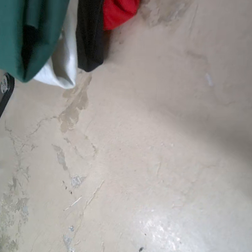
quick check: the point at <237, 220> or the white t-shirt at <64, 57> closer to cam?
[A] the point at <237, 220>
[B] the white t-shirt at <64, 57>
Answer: [A]
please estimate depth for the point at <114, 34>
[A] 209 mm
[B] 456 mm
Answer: [A]
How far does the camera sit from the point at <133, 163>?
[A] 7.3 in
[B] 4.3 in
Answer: [A]
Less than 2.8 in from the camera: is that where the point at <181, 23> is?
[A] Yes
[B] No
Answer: [B]
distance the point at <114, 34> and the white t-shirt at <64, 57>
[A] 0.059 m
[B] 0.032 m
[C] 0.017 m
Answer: [A]
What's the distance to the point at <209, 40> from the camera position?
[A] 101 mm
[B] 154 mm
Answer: [B]
